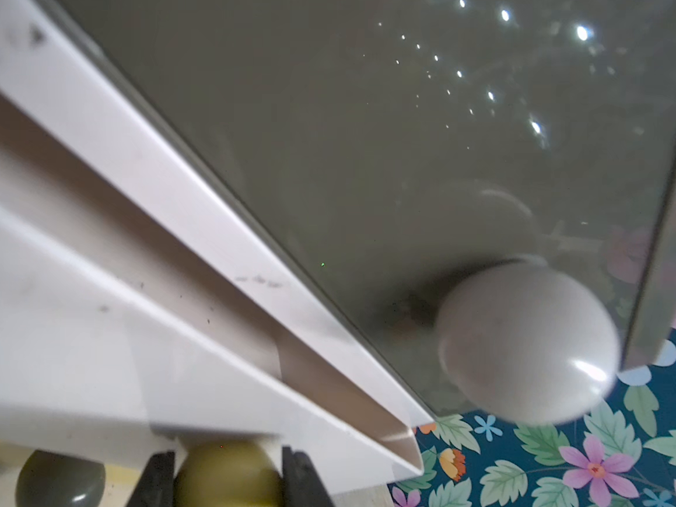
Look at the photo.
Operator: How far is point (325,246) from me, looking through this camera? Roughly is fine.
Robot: 68 millimetres
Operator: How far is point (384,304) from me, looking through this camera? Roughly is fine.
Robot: 87 millimetres
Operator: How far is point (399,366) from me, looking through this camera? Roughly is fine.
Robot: 115 millimetres
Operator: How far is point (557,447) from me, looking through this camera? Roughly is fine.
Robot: 630 millimetres
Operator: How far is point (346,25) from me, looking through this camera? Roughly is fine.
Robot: 46 millimetres
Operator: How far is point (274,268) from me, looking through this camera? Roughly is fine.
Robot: 68 millimetres
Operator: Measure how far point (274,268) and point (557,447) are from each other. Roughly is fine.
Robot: 679 millimetres
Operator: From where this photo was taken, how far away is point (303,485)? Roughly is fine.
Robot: 80 millimetres
